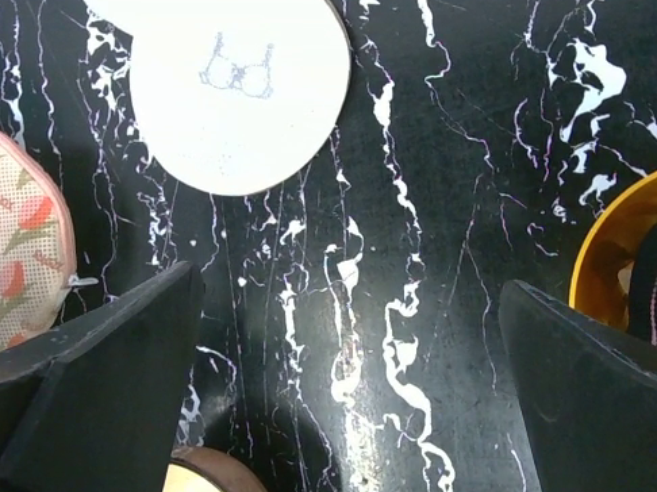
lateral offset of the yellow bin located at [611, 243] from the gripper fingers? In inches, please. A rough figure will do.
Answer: right by 4 inches
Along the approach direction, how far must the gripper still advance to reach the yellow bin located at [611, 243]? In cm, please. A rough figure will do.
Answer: ~4 centimetres
